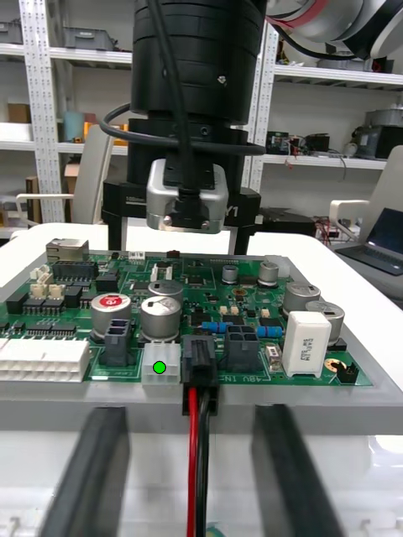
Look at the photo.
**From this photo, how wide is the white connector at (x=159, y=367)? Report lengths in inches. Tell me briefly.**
Close to 0.5 inches.

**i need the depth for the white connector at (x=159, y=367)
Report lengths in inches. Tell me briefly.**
4.7 inches from the camera.

